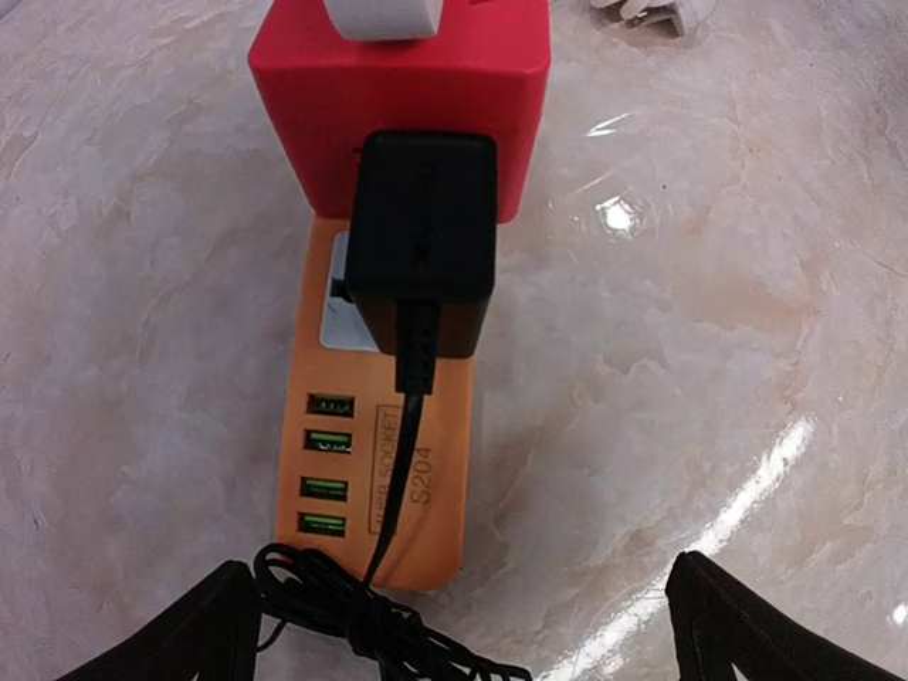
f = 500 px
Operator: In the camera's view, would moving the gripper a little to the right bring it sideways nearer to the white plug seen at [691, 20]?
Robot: yes
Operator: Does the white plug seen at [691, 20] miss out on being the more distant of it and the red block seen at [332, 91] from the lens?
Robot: no
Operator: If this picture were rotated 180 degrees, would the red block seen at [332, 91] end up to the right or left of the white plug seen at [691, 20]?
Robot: right
